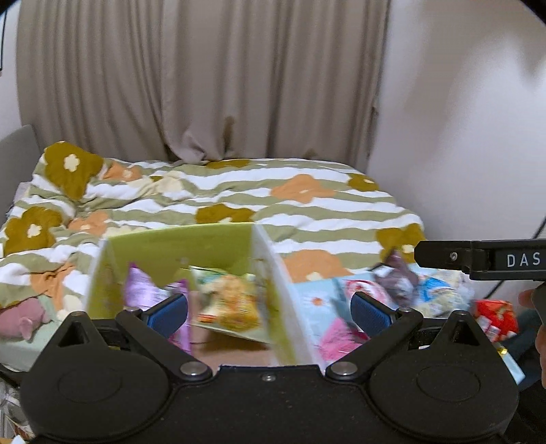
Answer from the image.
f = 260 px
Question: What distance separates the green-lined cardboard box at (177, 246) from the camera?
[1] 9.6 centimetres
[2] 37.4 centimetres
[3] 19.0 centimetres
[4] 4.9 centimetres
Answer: [2]

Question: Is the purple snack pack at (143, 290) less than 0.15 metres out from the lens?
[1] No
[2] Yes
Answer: [1]

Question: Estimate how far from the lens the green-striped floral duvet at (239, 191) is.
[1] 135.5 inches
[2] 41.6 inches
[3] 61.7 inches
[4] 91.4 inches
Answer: [2]

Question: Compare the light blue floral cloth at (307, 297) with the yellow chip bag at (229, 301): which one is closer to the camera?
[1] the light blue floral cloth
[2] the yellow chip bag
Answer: [2]

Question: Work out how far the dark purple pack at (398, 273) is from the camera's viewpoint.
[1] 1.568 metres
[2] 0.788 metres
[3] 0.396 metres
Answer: [3]

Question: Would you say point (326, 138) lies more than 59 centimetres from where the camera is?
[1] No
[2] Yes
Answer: [2]

